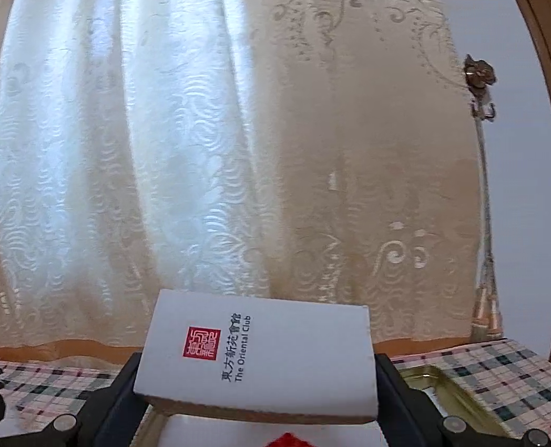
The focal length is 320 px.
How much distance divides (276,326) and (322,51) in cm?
38.6

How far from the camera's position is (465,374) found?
0.340 metres

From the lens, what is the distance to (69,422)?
59mm

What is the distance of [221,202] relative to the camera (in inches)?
15.26

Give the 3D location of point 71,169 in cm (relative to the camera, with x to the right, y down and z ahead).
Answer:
(-30.0, -9.1, 41.0)

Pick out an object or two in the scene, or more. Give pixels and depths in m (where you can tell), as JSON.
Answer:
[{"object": "gold tray", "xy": [459, 384]}, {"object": "flat white box", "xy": [258, 360], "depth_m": 0.093}]

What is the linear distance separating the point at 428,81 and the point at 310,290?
0.333m

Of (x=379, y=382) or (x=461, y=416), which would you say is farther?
(x=461, y=416)

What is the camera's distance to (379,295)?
41.0cm

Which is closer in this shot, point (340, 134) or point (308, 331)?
point (308, 331)

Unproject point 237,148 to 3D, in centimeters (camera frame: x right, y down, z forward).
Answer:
(-4.5, -9.2, 38.5)

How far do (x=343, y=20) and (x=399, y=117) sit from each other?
15.3cm

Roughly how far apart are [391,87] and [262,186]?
0.716 ft

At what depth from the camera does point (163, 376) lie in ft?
0.286

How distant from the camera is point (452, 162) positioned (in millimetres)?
393

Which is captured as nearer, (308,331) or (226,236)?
(308,331)

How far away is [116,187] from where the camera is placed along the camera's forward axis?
1.229ft

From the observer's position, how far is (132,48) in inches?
15.01
